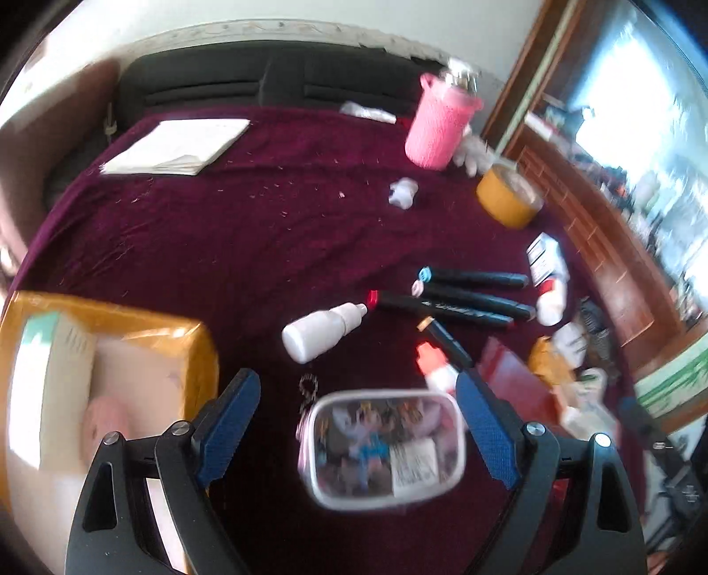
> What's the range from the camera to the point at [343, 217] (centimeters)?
That's 27.0 centimeters.
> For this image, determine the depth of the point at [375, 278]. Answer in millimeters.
Approximately 235 millimeters.
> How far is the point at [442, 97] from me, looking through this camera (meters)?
Close to 0.289 meters.
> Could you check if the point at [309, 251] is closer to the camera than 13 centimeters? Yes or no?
No
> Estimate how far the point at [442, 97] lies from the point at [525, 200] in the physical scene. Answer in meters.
0.192 meters
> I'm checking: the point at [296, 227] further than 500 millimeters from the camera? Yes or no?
No
